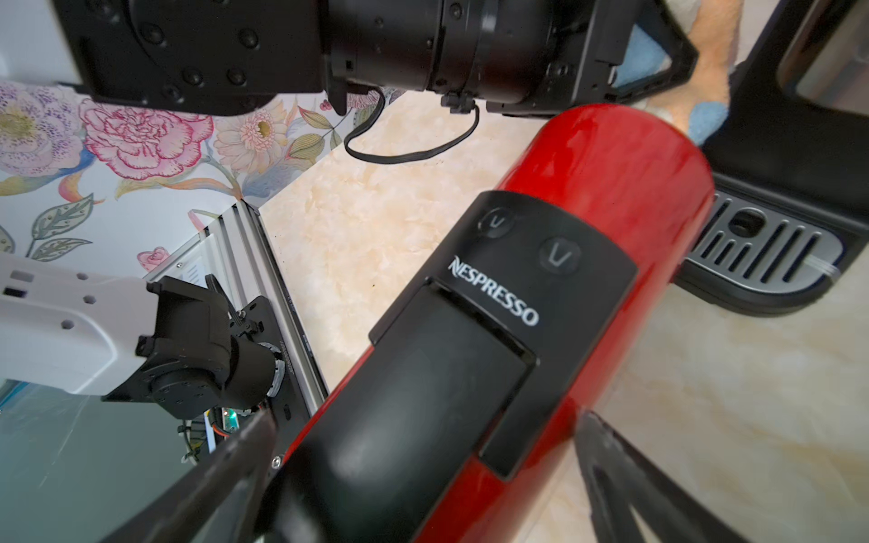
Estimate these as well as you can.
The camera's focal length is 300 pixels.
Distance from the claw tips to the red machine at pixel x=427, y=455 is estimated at 1.3cm.
